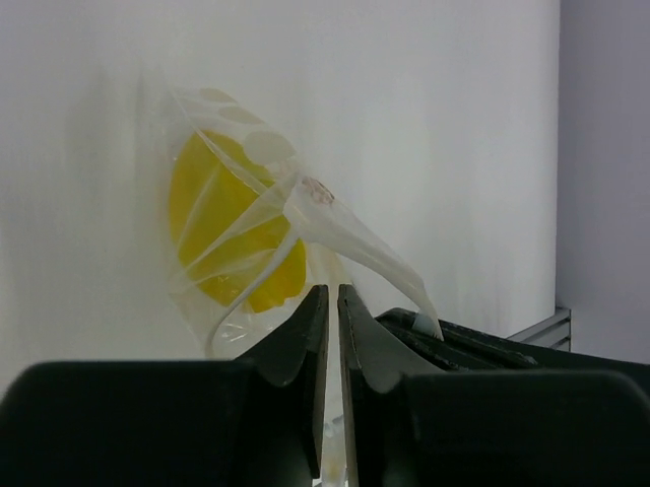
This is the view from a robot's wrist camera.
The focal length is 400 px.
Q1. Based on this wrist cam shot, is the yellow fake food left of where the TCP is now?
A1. yes

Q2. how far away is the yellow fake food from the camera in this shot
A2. 8 inches

